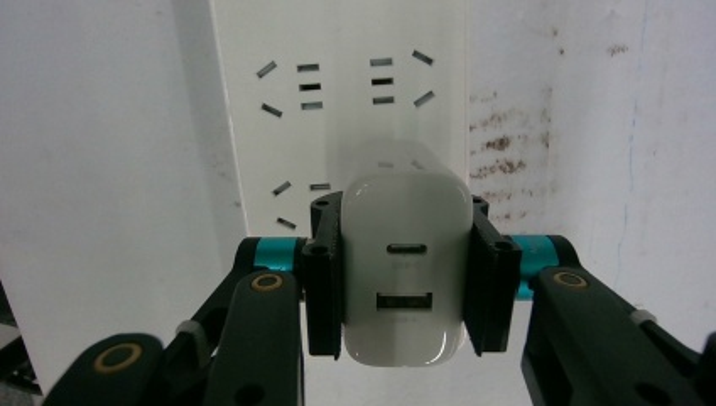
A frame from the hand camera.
Q1. To grasp the white USB charger, what opening width is needed?
a: 11.6 cm b: 5.8 cm c: 23.4 cm d: 2.9 cm
A1. d

Q2. What is the depth value of the white USB charger?
a: 8.8 cm b: 19.0 cm c: 4.1 cm
A2. a

